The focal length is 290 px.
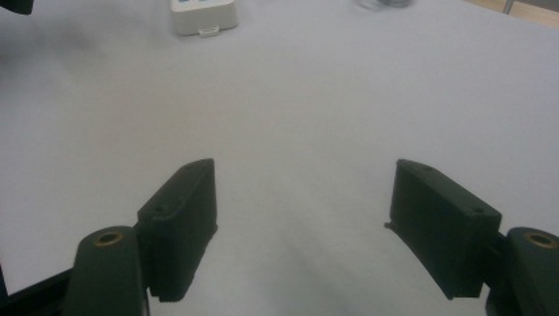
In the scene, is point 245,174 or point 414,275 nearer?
point 414,275

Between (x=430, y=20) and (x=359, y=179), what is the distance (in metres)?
0.242

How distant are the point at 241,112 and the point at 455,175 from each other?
0.547 ft

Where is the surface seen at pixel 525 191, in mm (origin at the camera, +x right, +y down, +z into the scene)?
(163, 22, 188)

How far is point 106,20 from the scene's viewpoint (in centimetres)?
35.0

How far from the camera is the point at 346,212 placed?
183 mm

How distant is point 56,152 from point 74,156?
18mm

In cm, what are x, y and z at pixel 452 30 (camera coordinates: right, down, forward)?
(18.8, -13.7, 30.8)

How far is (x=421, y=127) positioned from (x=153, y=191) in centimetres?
20.6

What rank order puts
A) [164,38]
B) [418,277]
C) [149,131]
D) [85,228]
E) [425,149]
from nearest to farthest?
[418,277], [85,228], [425,149], [149,131], [164,38]

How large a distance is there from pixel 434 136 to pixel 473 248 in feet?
0.549

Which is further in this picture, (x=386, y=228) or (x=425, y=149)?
(x=425, y=149)

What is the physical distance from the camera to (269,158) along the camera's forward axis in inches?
8.31

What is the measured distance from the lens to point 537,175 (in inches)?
7.67

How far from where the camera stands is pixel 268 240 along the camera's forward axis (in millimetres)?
174

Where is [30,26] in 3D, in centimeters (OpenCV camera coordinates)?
(-30.3, -16.0, 34.8)

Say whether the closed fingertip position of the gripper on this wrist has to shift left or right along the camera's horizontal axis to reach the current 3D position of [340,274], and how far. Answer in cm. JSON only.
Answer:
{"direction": "right", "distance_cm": 2.6}

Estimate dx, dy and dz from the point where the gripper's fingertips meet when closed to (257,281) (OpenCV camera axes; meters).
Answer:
(-0.021, 0.062, 0.047)

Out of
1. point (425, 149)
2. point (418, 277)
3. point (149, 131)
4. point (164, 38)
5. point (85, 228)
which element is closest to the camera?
point (418, 277)

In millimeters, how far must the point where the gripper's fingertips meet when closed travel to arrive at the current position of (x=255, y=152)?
106

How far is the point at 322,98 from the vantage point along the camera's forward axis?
0.813ft

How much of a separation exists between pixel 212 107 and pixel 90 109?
0.362 ft

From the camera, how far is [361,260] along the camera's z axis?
0.540 ft

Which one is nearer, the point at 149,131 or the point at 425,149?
the point at 425,149

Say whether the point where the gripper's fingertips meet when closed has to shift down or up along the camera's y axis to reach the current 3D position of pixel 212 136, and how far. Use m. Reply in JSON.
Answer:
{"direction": "up", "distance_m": 0.023}

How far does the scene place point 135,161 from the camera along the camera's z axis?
0.214 m

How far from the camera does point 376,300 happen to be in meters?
0.152
